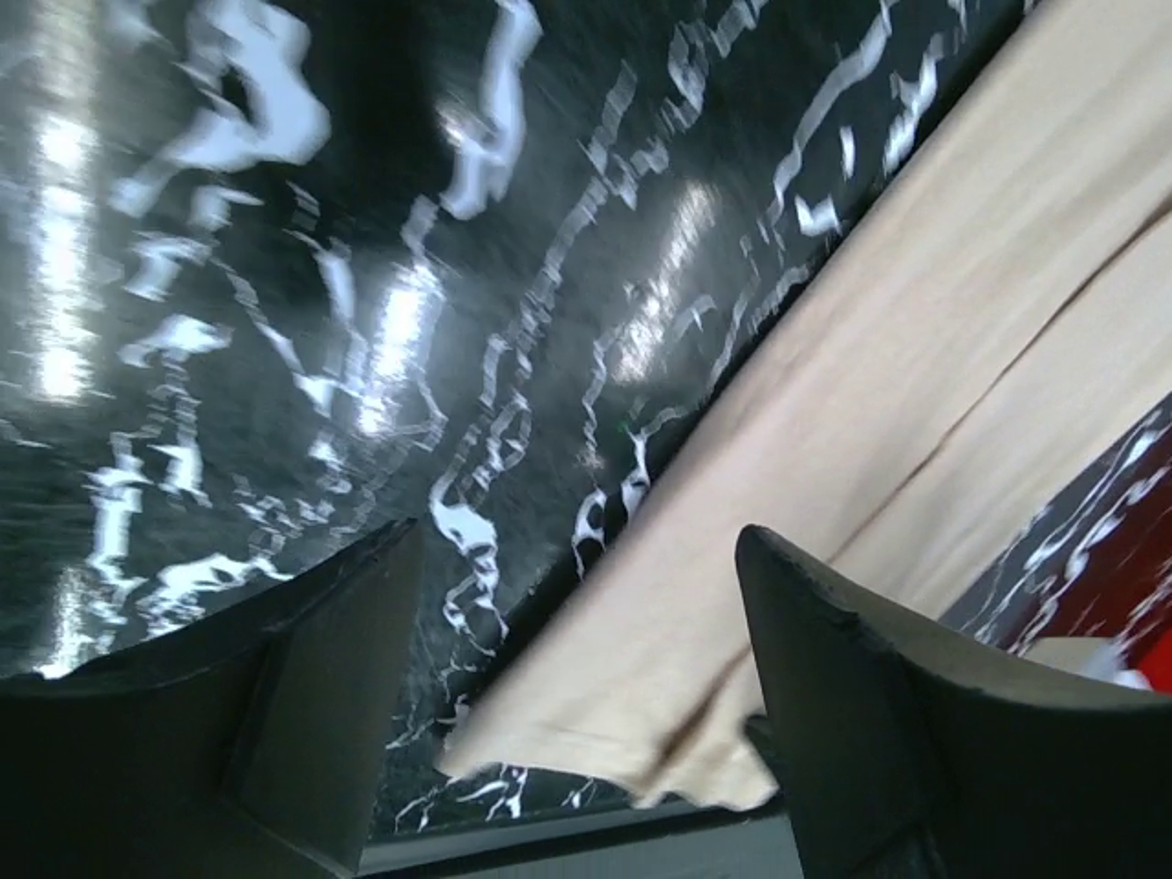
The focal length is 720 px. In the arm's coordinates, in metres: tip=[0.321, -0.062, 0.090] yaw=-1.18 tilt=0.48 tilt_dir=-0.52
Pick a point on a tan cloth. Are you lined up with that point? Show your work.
Tan cloth: at (982, 337)
Going straight down, the gripper lands at: (480, 374)
Gap right in the picture ≈ 0.196 m
Gap up in the picture ≈ -0.015 m, after correcting for the viewing angle (in raw pixels, the point is above the landing spot)
Picture right, in the arm's axes = (cos(yaw), sin(yaw)) = (cos(-1.18), sin(-1.18)) = (0.381, -0.925)
Picture up, in the arm's axes = (-sin(yaw), cos(yaw)) = (0.925, 0.381)
Move = gap right * picture right + gap up * picture up = 0.196 * (0.381, -0.925) + (-0.015) * (0.925, 0.381) = (0.061, -0.187) m
Target = tip + move = (0.321, -0.062) + (0.061, -0.187) = (0.382, -0.249) m
Length of the move = sqrt(0.061^2 + (-0.187)^2) = 0.197 m
Lined up (within 0.02 m)? 0.197 >= 0.02, so no
